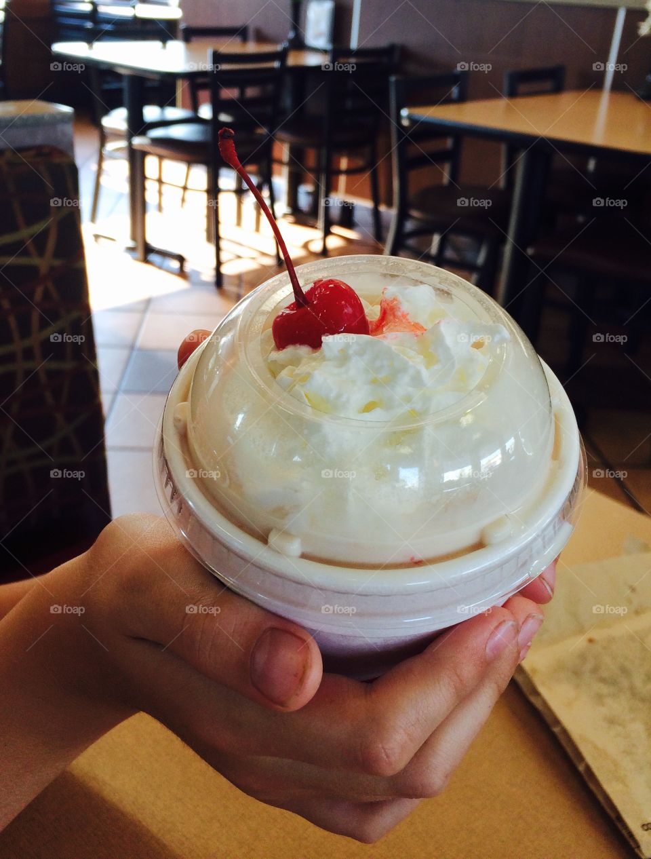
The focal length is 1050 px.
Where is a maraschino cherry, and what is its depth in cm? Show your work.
Location: (308, 303)
Endpoints: (219, 131), (331, 332)
Apparent span = sqrt((331 - 219)**2 + (332 - 131)**2) = 230 px
Real span ~ 5.7 cm
Distance from the camera = focal length * real span / apparent span = 1050 * 5.7 / 230 = 26.0 cm
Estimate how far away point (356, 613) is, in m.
0.246
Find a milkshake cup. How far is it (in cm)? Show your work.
Location: (370, 462)
Endpoints: (157, 462), (583, 459)
Apparent span = sqrt((583 - 157)**2 + (462 - 459)**2) = 426 px
Real span ~ 10.1 cm
Distance from the camera = focal length * real span / apparent span = 1050 * 10.1 / 426 = 24.9 cm
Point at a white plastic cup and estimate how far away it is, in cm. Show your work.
Location: (373, 590)
Endpoints: (167, 514), (563, 545)
Apparent span = sqrt((563 - 167)**2 + (545 - 514)**2) = 397 px
Real span ~ 9.5 cm
Distance from the camera = focal length * real span / apparent span = 1050 * 9.5 / 397 = 25.1 cm
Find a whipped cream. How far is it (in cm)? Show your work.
Location: (390, 360)
Endpoints: (278, 383), (508, 336)
Apparent span = sqrt((508 - 278)**2 + (383 - 336)**2) = 235 px
Real span ~ 5.6 cm
Distance from the camera = focal length * real span / apparent span = 1050 * 5.6 / 235 = 25.0 cm
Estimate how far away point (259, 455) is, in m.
0.246
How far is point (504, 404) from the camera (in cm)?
25.4
